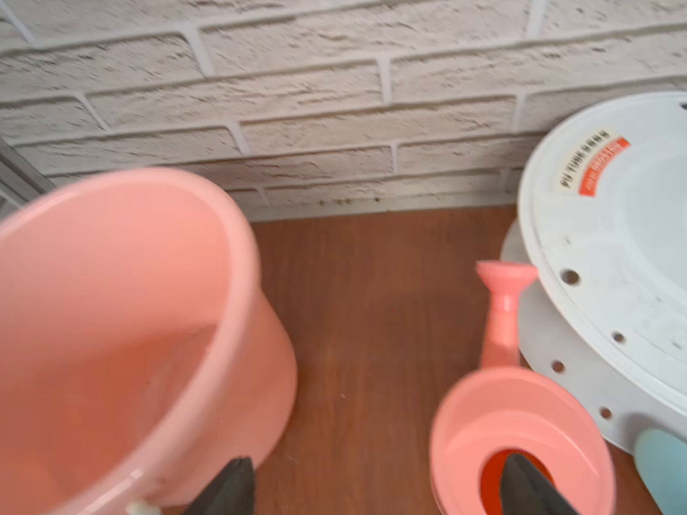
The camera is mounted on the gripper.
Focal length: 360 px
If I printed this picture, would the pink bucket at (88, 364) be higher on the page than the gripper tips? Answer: Yes.
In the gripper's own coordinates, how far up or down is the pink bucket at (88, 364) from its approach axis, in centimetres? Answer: For the arm to point straight at the pink bucket at (88, 364), its up/down shift in gripper coordinates is 11.3 cm down.
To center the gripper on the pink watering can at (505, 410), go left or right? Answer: I'm going with right.
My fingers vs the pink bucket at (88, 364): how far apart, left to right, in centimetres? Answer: 24.0 cm to the left to line up with the pink bucket at (88, 364).
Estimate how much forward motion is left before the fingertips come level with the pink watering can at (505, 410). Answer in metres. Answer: 0.086 m along the approach axis.
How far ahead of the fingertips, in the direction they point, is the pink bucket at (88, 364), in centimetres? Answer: Looks like 16.6 cm.
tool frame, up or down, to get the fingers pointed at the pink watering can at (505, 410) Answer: In the gripper's frame, pointing straight at the pink watering can at (505, 410) requires the gripper to move down.
